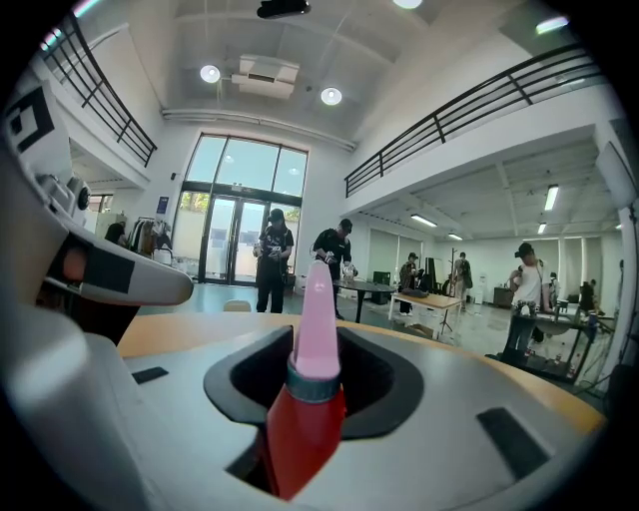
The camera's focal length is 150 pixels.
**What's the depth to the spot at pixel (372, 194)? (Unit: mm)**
That's 2429 millimetres.

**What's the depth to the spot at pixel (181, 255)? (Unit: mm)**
That's 2504 millimetres.

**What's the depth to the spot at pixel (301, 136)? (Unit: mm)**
That's 3074 millimetres.

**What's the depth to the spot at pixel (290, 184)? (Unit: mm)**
That's 3239 millimetres.

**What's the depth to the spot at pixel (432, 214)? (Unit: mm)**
That's 2745 millimetres.

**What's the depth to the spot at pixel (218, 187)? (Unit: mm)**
That's 2709 millimetres.

